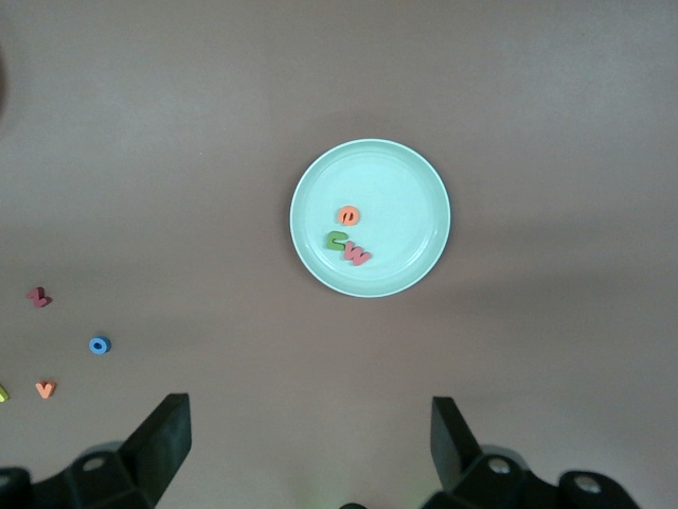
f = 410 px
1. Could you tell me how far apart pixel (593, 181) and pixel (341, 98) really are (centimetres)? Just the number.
33.6
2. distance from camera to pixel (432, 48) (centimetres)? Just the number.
48.3
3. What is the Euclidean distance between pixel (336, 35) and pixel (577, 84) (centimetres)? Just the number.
29.6
